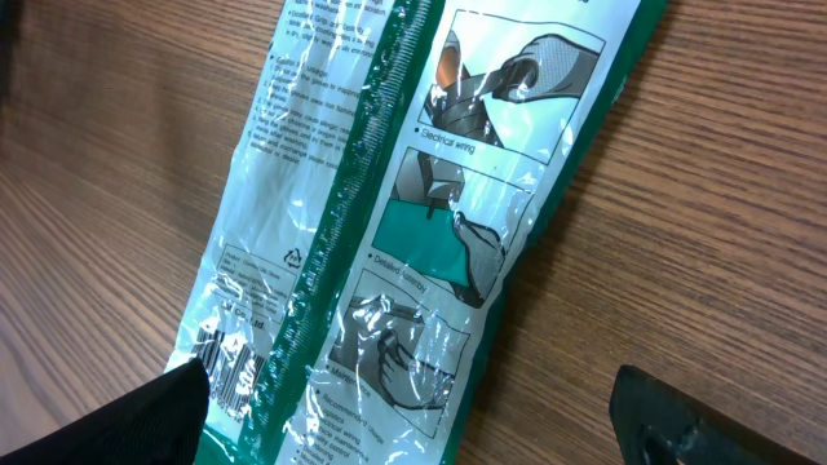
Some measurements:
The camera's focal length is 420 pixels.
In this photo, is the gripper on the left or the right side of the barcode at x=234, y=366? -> Right.
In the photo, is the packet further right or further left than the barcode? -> Right.
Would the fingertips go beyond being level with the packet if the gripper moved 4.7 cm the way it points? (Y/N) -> N.
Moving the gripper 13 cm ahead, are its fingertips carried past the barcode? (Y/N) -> Y.
